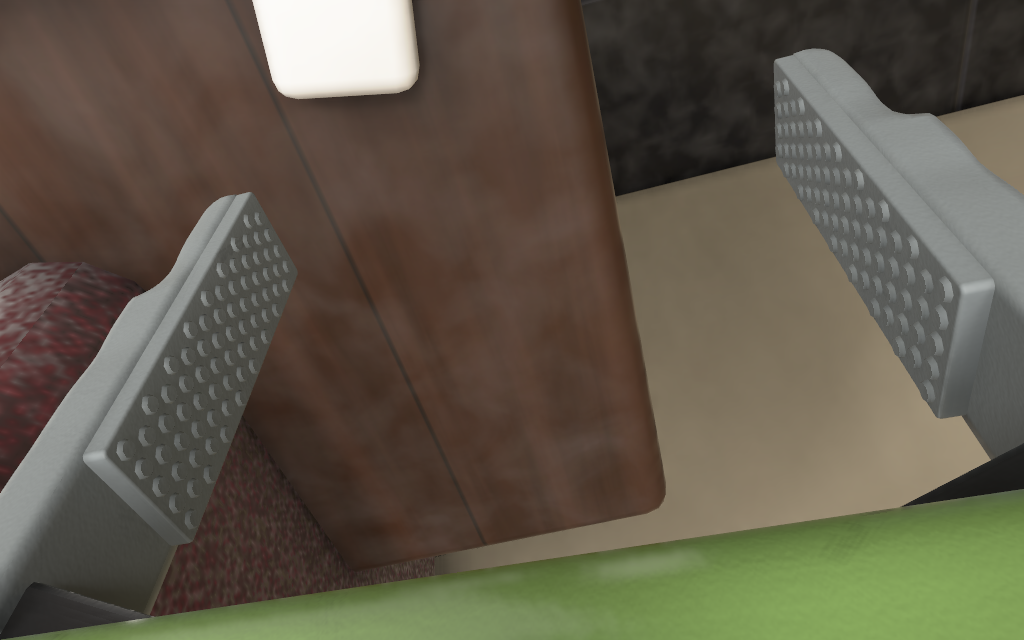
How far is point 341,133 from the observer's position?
26.1 cm

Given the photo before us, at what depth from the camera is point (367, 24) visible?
0.725 feet

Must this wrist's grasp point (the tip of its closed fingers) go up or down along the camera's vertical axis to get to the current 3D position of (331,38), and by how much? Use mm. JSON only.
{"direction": "up", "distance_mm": 61}

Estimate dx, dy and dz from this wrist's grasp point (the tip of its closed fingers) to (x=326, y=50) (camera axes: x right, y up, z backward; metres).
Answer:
(-0.060, 0.058, -0.082)

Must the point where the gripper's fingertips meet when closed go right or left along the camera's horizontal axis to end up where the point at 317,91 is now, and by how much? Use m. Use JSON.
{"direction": "left", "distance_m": 0.065}

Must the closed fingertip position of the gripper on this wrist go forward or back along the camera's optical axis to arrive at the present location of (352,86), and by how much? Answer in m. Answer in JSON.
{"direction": "forward", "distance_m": 0.090}

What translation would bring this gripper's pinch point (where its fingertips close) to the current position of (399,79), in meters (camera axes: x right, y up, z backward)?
(-0.037, 0.051, -0.090)

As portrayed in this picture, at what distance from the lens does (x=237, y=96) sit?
9.85 inches

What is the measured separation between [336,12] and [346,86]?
0.023 m

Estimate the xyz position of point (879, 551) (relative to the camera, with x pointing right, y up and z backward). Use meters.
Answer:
(0.023, -0.014, -0.043)

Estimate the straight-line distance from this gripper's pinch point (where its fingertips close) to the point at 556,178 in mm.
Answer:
138

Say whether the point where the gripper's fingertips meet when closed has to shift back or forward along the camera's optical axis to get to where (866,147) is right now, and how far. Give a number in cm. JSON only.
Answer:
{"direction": "back", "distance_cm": 4.4}

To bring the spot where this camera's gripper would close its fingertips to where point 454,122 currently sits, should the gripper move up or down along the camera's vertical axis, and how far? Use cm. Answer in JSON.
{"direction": "up", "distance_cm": 4.5}

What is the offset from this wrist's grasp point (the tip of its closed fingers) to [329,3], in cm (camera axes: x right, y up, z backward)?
(-5.6, 6.9, -7.3)

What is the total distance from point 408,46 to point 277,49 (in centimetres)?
4.2

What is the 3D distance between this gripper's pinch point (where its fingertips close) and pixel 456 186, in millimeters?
138

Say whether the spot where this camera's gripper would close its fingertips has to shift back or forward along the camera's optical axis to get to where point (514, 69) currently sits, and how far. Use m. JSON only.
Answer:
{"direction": "forward", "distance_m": 0.107}

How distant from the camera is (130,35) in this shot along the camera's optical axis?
0.236 metres

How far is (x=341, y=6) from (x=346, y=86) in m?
0.025

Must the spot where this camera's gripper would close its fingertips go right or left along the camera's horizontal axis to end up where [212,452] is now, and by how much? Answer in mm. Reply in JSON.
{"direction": "left", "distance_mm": 48}
